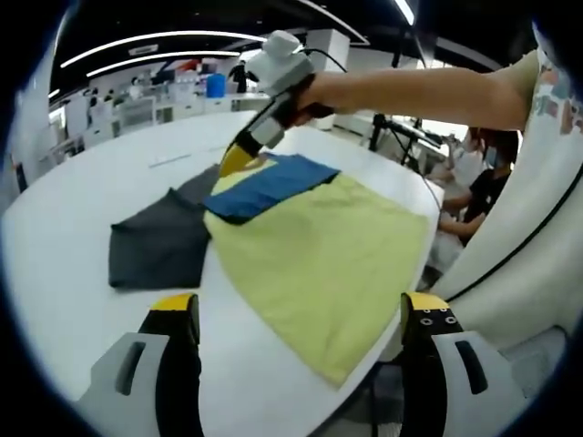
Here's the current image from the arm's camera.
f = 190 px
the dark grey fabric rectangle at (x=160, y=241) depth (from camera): 21 cm
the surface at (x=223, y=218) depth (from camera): 27 cm
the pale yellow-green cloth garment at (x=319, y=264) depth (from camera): 24 cm
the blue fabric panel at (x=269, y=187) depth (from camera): 36 cm
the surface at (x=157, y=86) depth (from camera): 343 cm
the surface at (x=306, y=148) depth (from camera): 59 cm
